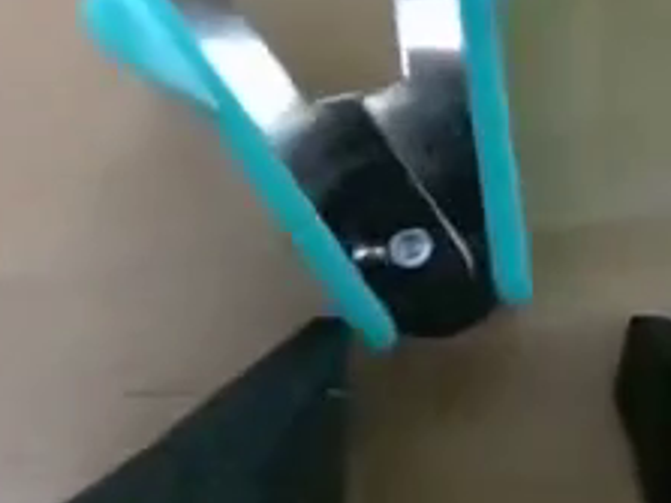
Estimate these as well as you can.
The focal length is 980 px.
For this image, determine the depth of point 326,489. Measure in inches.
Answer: 3.6
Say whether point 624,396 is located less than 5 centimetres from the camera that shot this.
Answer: No
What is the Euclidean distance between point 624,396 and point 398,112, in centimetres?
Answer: 3.6
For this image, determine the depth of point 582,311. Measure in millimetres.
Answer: 89
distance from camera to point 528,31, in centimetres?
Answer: 9.3
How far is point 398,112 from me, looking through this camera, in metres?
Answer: 0.085
